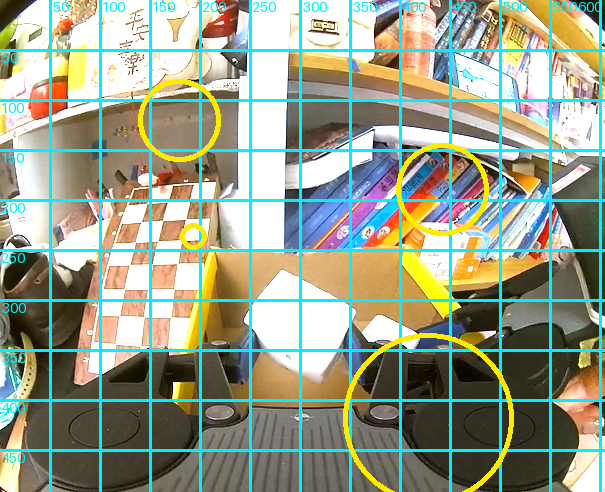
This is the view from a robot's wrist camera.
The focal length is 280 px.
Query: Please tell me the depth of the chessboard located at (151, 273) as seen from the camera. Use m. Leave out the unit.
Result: 0.277
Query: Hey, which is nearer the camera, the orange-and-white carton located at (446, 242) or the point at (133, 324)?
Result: point at (133, 324)
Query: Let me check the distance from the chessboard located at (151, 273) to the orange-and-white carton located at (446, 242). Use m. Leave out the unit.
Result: 0.398
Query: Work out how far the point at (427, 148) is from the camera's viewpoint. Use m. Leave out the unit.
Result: 0.380
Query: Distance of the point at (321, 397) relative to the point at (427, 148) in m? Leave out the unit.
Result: 0.376
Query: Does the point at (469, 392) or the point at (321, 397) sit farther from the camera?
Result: point at (321, 397)
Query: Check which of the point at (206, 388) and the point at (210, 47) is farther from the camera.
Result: point at (210, 47)
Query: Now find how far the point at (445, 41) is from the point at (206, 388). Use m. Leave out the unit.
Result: 0.490
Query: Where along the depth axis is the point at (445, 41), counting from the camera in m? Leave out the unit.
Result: 0.288
